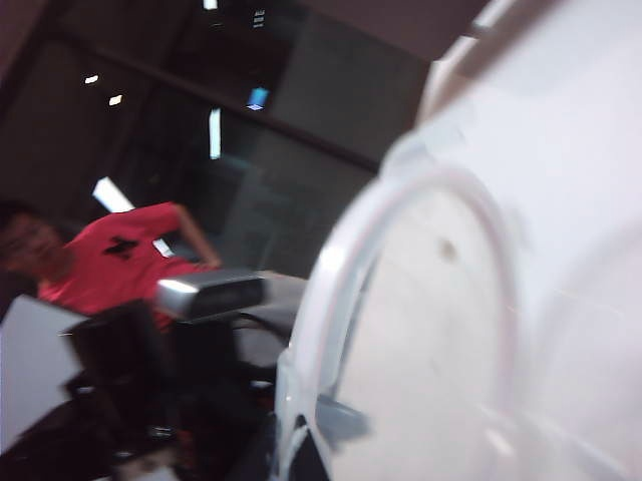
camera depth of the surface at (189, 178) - 10 feet
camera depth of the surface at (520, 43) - 2 feet
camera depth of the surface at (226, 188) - 10 feet
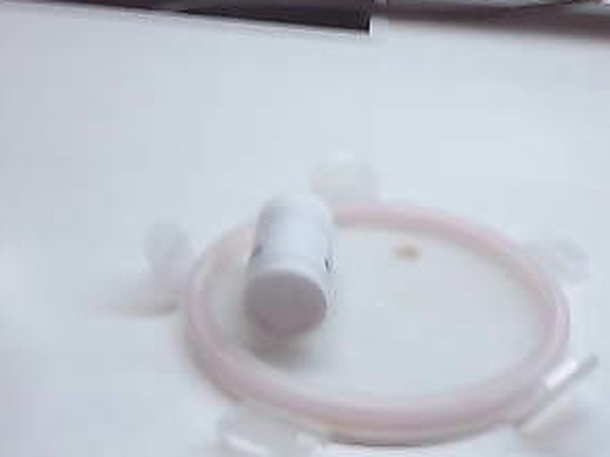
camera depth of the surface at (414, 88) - 2 feet
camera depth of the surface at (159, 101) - 2 feet
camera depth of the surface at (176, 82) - 2 feet
